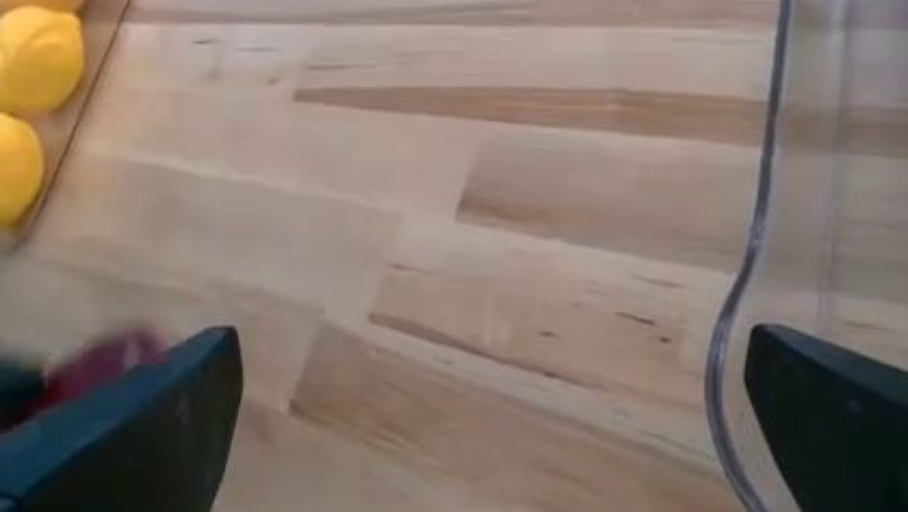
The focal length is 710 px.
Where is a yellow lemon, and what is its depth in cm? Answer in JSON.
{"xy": [31, 53], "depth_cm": 40.9}
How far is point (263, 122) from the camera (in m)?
0.348
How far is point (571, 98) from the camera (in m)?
0.270
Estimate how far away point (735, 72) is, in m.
0.242
